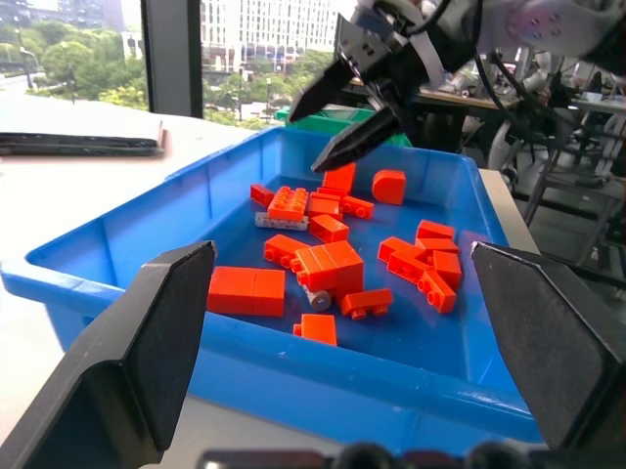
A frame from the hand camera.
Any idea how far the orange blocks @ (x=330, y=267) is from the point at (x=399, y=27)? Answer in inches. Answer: 7
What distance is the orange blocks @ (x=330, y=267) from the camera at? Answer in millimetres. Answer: 240
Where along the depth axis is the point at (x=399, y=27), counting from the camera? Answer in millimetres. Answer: 281
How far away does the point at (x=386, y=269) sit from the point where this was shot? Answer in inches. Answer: 12
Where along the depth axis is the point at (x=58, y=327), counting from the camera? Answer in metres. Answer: 0.18
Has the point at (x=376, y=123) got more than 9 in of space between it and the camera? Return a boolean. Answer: True
